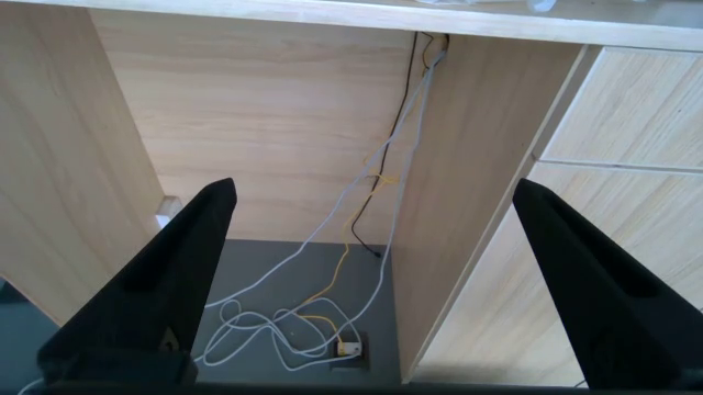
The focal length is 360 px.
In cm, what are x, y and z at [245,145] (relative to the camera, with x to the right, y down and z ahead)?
(-27.8, -16.1, 94.7)

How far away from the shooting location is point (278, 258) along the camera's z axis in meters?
1.181

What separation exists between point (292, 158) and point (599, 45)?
76.7 centimetres

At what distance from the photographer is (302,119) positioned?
34.92 inches

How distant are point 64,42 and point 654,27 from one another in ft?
2.857

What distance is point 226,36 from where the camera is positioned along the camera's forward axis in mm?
751

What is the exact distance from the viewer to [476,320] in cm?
63.8

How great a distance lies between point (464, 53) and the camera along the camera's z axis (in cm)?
61.6

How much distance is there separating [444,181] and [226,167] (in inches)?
23.73

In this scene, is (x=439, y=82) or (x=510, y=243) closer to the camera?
(x=510, y=243)

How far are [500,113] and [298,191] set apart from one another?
689 millimetres

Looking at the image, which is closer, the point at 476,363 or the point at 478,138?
the point at 478,138

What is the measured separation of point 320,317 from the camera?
106.8 centimetres

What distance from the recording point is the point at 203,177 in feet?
3.407

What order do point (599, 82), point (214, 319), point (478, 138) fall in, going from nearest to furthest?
point (599, 82)
point (478, 138)
point (214, 319)

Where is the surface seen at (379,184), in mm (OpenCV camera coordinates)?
(71, -65, 1034)

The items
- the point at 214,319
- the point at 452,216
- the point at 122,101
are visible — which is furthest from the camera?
the point at 214,319

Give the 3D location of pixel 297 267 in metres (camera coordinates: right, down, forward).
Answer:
(-0.179, 0.185, 1.166)

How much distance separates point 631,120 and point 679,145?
6.6 centimetres

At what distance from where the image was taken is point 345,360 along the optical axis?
100.5cm

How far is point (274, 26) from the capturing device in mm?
742

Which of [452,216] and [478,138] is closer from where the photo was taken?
[478,138]

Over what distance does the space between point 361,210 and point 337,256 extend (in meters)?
0.186
